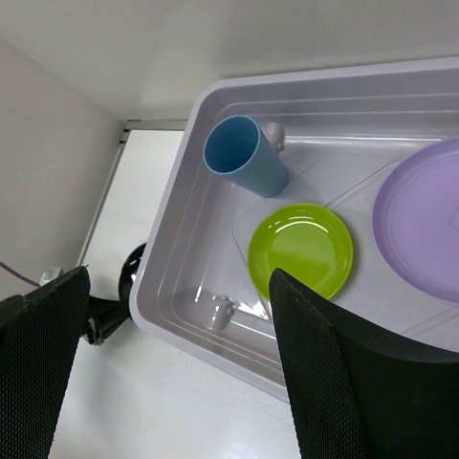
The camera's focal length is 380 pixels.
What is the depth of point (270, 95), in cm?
54.0
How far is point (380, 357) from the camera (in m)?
0.064
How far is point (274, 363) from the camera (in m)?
0.470
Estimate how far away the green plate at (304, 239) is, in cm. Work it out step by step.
Physical span ≈ 14.7 cm
Opposite edges: (249, 251), (353, 251)
Span in pixels = 353 - 249 = 104 px
Depth = focal length * physical span / span in pixels = 380 * 14.7 / 104 = 53.7 cm
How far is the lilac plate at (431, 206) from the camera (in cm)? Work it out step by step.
Physical span ≈ 17.7 cm
Opposite edges: (431, 145), (431, 295)
Span in pixels = 295 - 145 = 150 px
Depth = focal length * physical span / span in pixels = 380 * 17.7 / 150 = 44.8 cm
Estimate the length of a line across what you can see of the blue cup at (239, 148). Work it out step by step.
Physical span ≈ 13.3 cm
Opposite edges: (210, 134), (288, 172)
Span in pixels = sqrt((288 - 210)^2 + (172 - 134)^2) = 87 px
